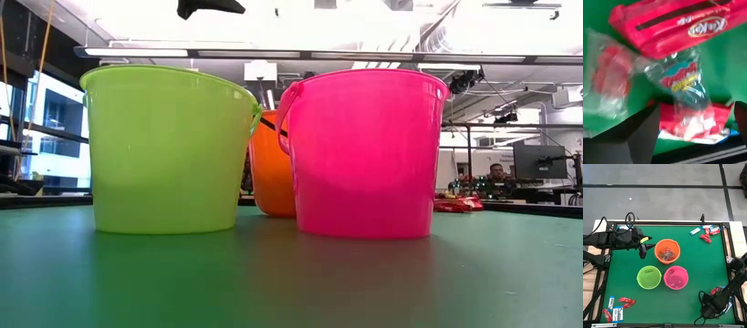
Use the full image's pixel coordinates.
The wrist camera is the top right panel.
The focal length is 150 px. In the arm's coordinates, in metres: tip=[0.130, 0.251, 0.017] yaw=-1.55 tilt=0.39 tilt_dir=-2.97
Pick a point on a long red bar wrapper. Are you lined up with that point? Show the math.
Long red bar wrapper: pixel (692, 22)
Spot straight below the gripper: (700, 105)
Offset right in the picture: about -0.006 m
Offset up in the picture: about 0.059 m
Picture right, in the arm's axes = (cos(yaw), sin(yaw)) = (cos(-1.55), sin(-1.55)) = (0.021, -1.000)
Picture up, in the arm's axes = (-sin(yaw), cos(yaw)) = (1.000, 0.021)
Move = offset right * picture right + offset up * picture up = -0.006 * (0.021, -1.000) + 0.059 * (1.000, 0.021) = (0.059, 0.007) m
Target = tip + move = (0.130, 0.251) + (0.059, 0.007) = (0.189, 0.258) m
Length of the move = sqrt(0.059^2 + 0.007^2) = 0.059 m
Lined up (within 0.02 m)? 0.059 >= 0.02, so no
